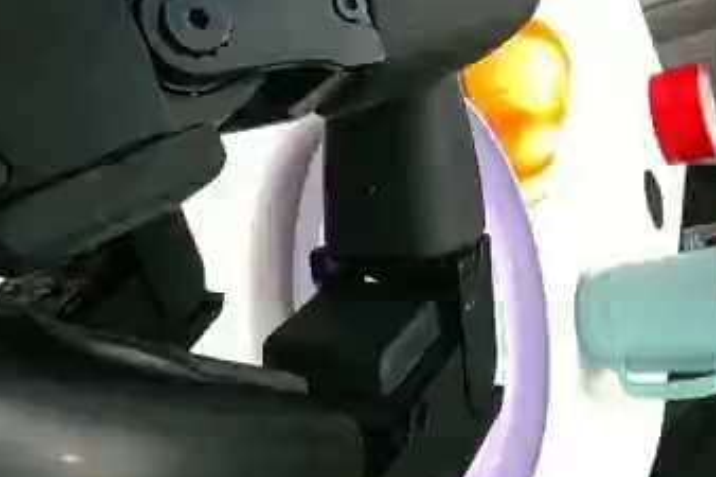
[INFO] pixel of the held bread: No held bread in view.
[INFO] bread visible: No.
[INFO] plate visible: Yes.
